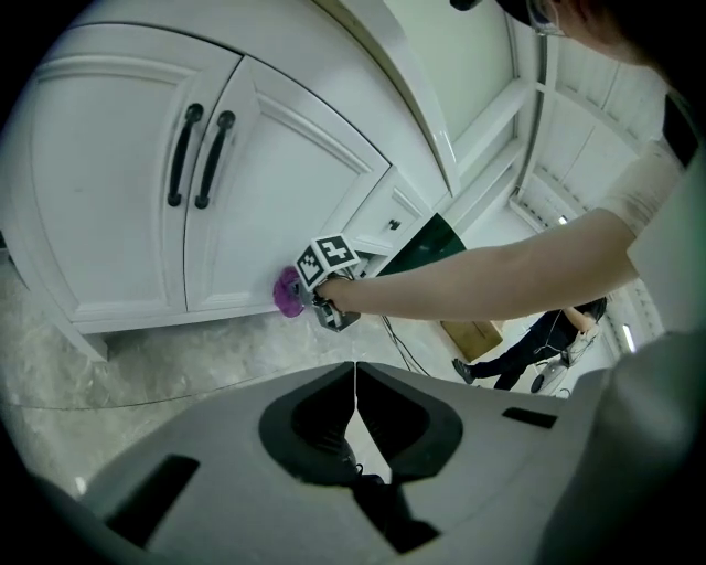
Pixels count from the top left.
Point column 337, row 277 is how far from the camera?
Around 27.9 cm.
Point column 355, row 139 is how far from the camera?
Around 21.0 cm.
Point column 393, row 152 is how far from the camera?
Around 26.2 cm.
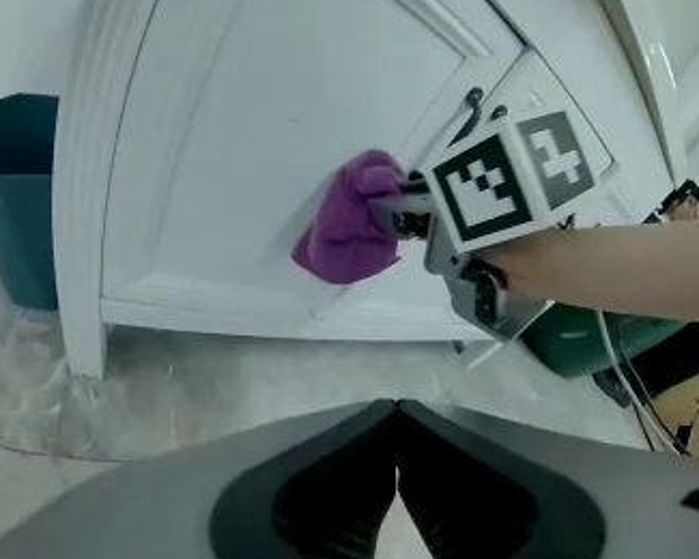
Point column 422, row 127 is how far from the camera?
Around 28.5 cm.
Point column 562, row 211 is how far from the camera?
Around 15.1 cm.
Point column 201, row 405 is how far from the camera?
Around 51.9 cm.
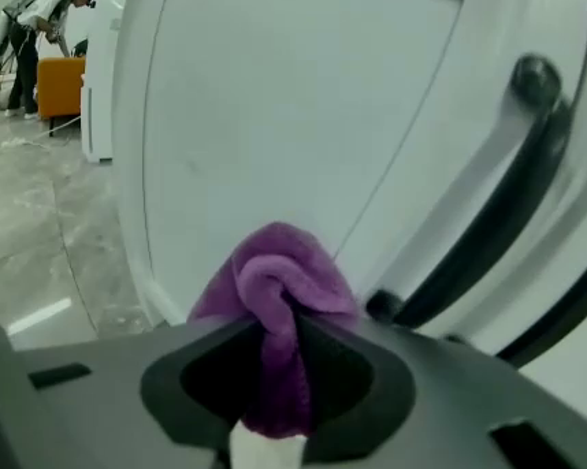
Point column 158, row 136 is how far from the camera?
Around 12.3 cm.
Point column 207, row 30 is how far from the camera?
Around 6.9 cm.
Point column 277, row 383 is how far from the camera?
Around 10.9 cm.
